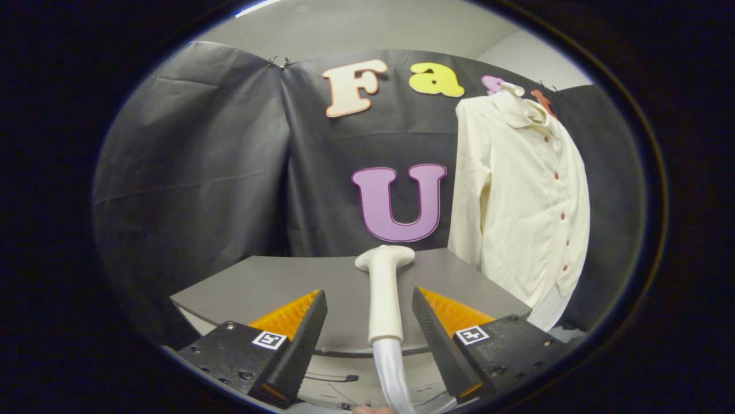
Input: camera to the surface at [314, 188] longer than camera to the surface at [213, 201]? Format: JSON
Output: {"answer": true}
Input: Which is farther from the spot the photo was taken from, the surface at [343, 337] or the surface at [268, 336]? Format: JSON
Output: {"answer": "surface at [343, 337]"}
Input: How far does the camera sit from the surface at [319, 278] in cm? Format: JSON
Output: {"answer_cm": 30.0}
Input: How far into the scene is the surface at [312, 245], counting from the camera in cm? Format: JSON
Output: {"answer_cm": 60.2}
